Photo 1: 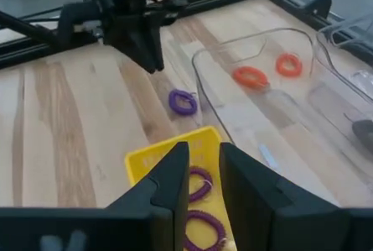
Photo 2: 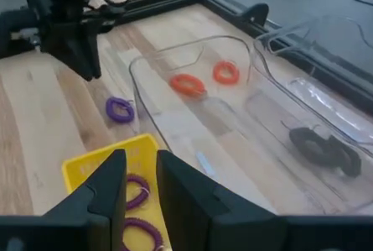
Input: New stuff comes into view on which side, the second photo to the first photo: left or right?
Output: Left
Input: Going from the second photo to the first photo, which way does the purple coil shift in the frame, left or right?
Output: Right
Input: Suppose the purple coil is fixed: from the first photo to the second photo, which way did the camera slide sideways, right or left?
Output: Right
